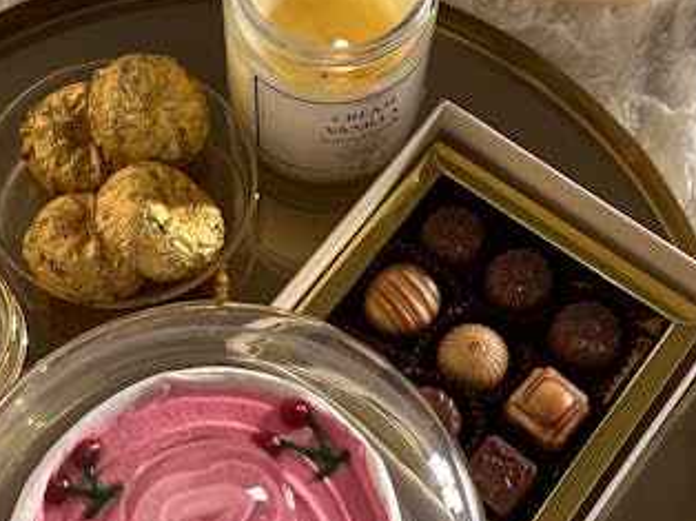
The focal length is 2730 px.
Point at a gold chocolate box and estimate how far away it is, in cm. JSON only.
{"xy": [519, 327], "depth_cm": 105.6}
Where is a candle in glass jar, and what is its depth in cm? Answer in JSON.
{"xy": [329, 27], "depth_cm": 107.5}
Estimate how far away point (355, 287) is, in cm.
105.0
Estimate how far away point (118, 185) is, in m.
1.04
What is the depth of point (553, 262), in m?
1.06
